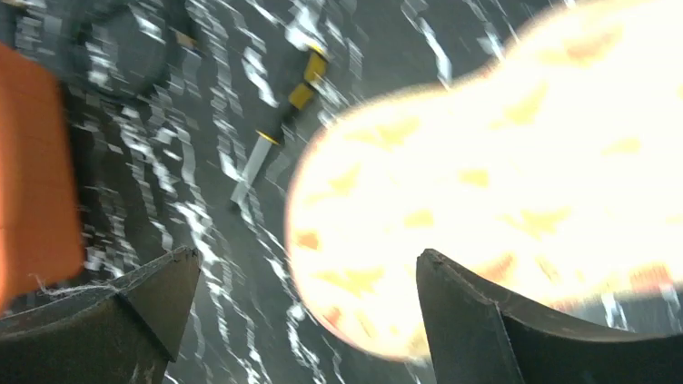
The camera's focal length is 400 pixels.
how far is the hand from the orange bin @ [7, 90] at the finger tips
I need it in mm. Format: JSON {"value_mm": 344}
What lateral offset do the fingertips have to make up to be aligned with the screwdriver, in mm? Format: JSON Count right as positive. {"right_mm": -10}
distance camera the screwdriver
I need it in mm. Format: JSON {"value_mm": 336}
